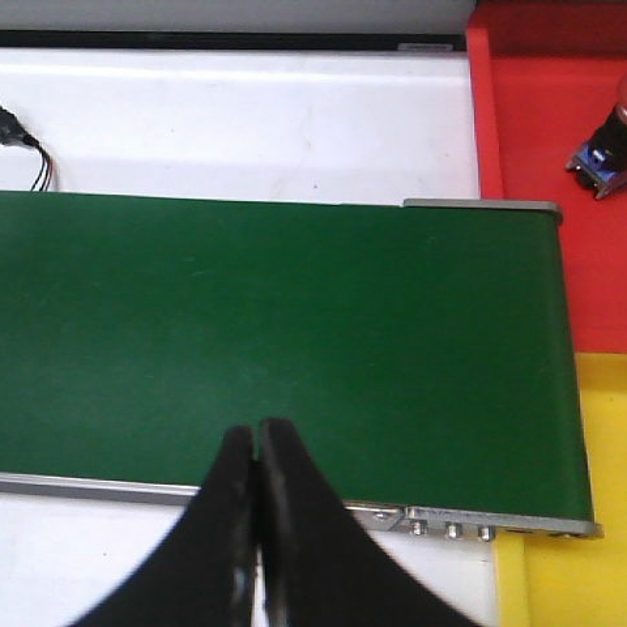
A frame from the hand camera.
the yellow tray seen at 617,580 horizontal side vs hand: right
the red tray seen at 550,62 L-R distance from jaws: 20 cm to the right
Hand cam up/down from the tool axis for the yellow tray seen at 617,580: down
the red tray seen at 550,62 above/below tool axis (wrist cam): 7 cm up
